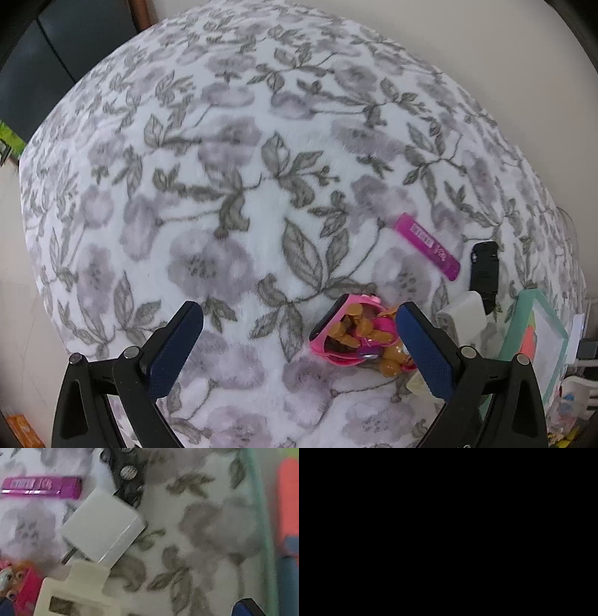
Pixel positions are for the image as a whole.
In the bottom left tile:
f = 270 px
the white charger at (103, 529) aperture needed = 1.7 in.
the white charger at (103, 529) depth = 6.7 in.
more distant: the magenta bar at (42, 487) or the black toy car at (123, 468) = The magenta bar.
point-to-point distance the magenta bar at (42, 487)–the white charger at (103, 529) = 3.1 in.
